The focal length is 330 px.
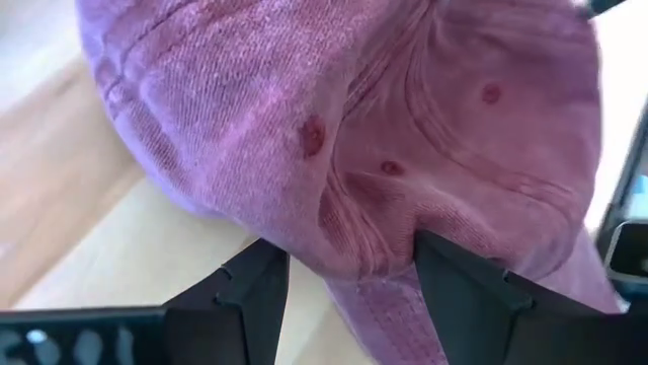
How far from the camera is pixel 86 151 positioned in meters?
0.111

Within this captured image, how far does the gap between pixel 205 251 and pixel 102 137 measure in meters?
0.054

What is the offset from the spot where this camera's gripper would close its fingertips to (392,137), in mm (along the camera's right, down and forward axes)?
(15, -38, 17)

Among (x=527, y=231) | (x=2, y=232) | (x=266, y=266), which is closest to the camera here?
(x=266, y=266)

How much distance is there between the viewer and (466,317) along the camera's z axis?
0.077 metres

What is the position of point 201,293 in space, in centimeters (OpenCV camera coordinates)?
(-2.4, 2.1, 6.3)

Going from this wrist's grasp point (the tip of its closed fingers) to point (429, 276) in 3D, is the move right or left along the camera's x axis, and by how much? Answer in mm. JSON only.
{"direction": "right", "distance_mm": 20}

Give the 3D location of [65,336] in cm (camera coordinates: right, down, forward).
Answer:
(-2.8, 1.6, 3.5)

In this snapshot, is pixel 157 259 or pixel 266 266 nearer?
pixel 266 266

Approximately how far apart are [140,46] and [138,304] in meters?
0.084

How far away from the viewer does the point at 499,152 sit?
0.442 feet

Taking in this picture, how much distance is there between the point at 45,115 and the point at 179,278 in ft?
0.231

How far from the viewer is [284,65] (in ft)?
0.272

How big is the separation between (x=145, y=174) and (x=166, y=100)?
0.043 metres

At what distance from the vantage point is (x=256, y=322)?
0.068 meters

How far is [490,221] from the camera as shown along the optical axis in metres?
0.118

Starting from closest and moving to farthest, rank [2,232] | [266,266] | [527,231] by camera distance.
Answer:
[266,266], [2,232], [527,231]

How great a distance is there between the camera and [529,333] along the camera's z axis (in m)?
0.057

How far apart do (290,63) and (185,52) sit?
0.088ft

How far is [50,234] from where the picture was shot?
105mm

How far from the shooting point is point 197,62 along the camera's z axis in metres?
0.083

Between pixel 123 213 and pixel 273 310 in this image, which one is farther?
pixel 123 213

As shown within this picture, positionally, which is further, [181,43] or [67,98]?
[67,98]

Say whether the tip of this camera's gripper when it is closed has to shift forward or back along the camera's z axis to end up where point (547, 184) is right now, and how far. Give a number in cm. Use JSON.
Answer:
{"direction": "forward", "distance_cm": 2.4}

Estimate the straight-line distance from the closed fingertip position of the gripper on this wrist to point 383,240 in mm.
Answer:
10

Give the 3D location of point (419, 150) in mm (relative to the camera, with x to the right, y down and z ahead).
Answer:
(36, -14, 128)

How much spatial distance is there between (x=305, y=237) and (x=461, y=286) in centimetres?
4.1
